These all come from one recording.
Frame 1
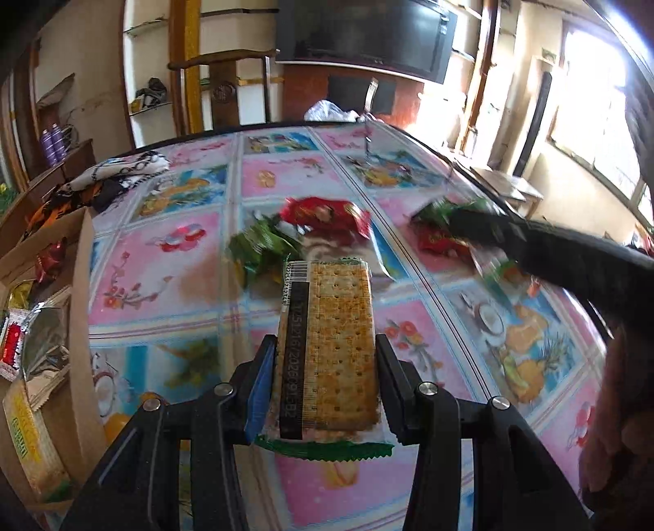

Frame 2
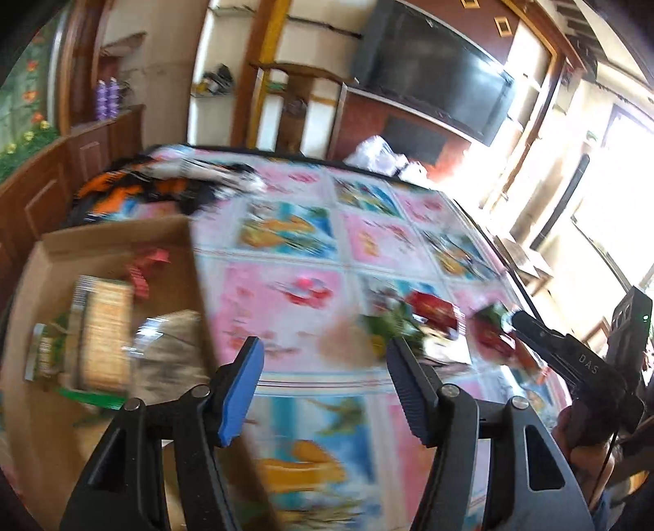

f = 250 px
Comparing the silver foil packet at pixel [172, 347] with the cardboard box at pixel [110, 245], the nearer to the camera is the silver foil packet.
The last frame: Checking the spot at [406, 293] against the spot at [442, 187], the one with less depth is the spot at [406, 293].
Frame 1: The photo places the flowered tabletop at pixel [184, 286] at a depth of 17.2 cm.
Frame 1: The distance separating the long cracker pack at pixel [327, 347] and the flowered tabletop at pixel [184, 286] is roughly 13.0 cm.
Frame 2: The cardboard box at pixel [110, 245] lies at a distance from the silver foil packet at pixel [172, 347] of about 15.7 cm.
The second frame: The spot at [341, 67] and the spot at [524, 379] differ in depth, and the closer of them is the spot at [524, 379].
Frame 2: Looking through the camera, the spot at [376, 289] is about 28.9 cm away.
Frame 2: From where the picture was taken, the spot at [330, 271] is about 29.0 cm away.
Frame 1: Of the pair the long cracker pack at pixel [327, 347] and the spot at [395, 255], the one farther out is the spot at [395, 255].
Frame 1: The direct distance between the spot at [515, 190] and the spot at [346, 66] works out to 131.1 cm.
